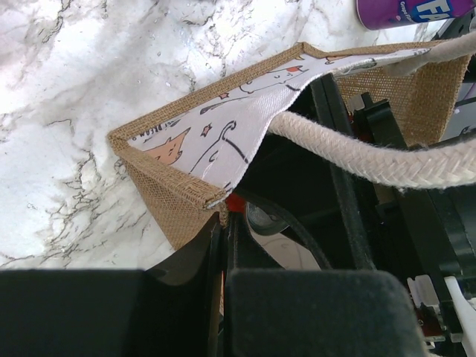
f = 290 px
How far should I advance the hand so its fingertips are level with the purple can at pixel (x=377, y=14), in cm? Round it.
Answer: Approximately 26 cm.
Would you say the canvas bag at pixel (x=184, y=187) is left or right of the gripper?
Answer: The canvas bag at pixel (x=184, y=187)? left.
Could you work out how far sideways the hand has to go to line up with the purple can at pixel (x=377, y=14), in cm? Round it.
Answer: Estimate: 16 cm to the right.
